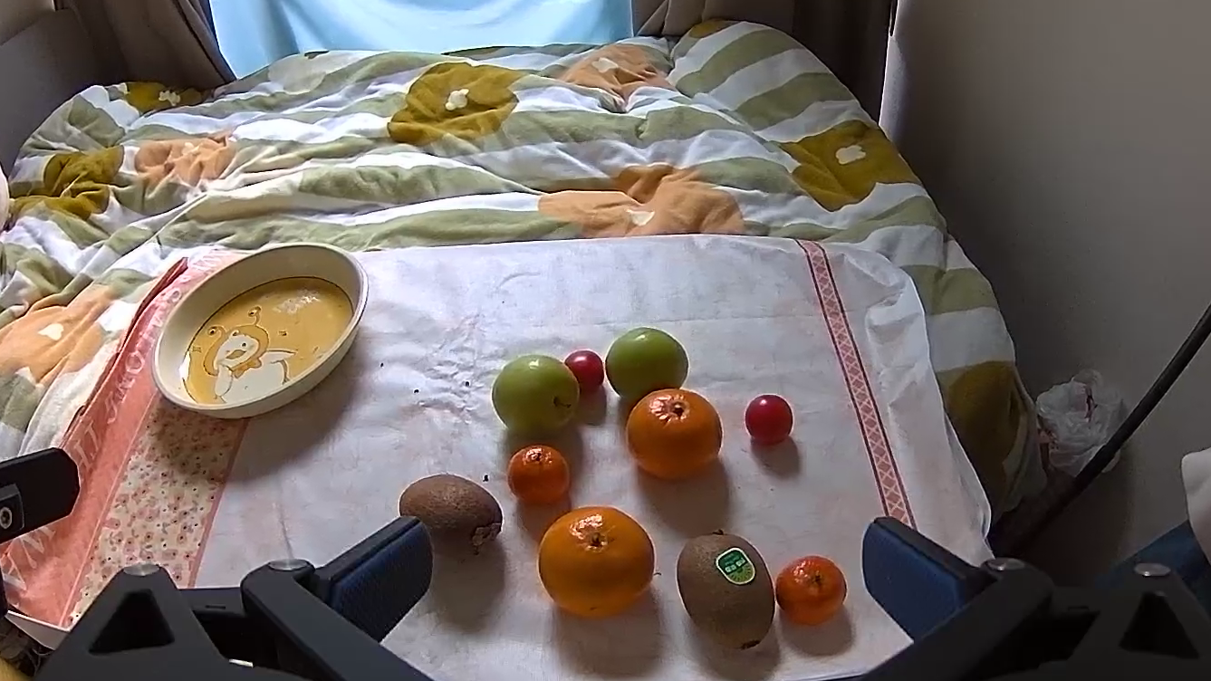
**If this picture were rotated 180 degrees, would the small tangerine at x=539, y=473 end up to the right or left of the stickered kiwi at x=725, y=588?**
right

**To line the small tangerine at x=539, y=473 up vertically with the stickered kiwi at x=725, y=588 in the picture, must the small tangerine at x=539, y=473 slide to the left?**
no

